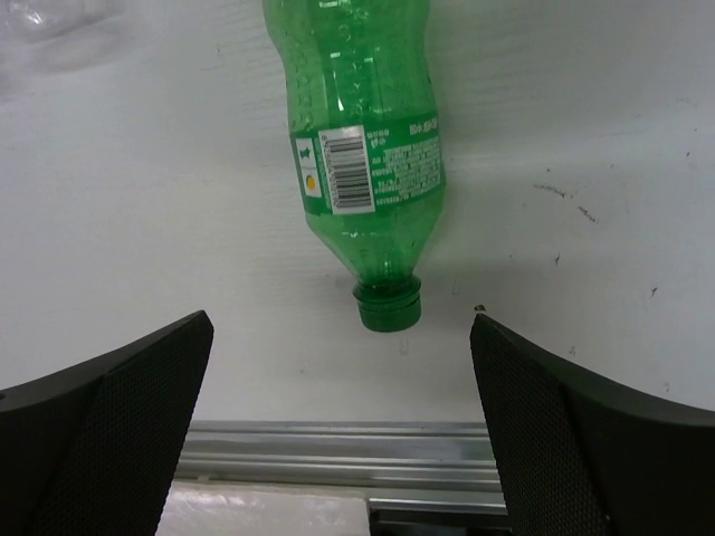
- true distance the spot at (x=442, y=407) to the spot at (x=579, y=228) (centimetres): 13
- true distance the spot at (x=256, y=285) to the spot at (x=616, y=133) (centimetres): 20
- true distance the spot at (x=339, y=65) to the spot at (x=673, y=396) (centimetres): 25
